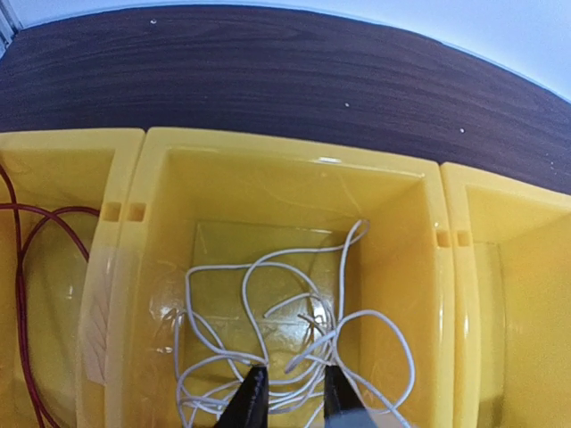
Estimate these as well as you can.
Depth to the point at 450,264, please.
Its depth is about 102 mm.
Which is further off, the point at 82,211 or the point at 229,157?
The point at 82,211 sits farther back.
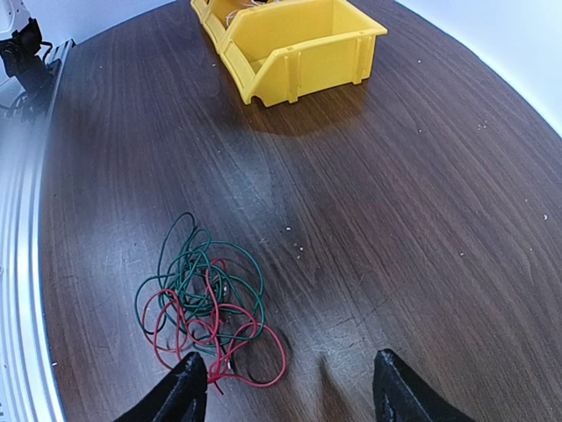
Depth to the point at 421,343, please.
Its depth is about 206 mm.
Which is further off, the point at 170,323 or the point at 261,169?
The point at 261,169 sits farther back.
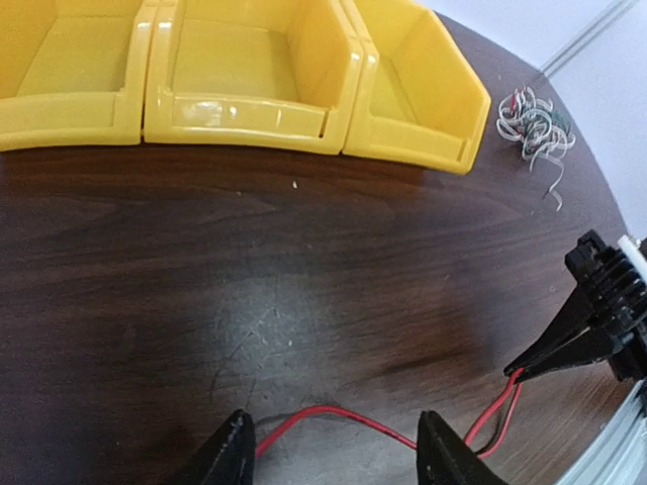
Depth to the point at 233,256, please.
Its depth is about 185 mm.
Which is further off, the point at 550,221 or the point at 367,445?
The point at 550,221 sits farther back.
